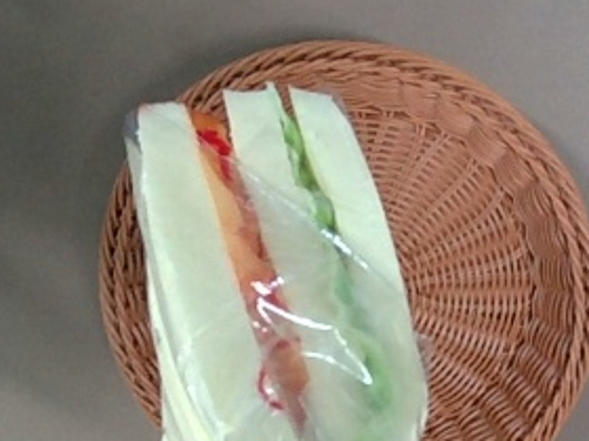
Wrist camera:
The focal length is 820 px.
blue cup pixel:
not visible
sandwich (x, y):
[280, 372]
